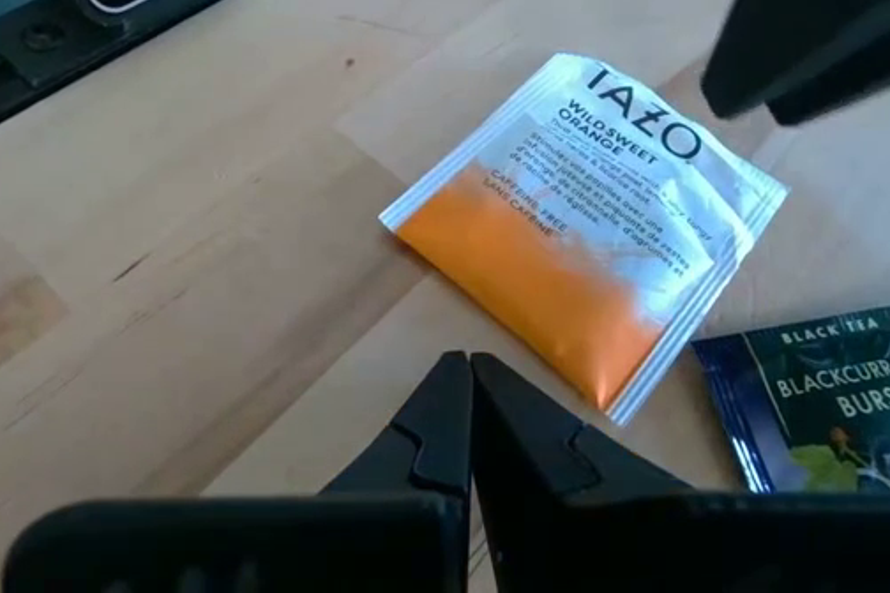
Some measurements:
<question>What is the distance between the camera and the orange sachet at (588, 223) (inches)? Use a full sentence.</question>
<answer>From the lens, the orange sachet at (588, 223) is about 4.7 inches away.</answer>
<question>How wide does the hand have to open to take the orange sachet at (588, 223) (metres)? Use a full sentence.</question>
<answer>The orange sachet at (588, 223) is roughly 0.061 metres across.</answer>
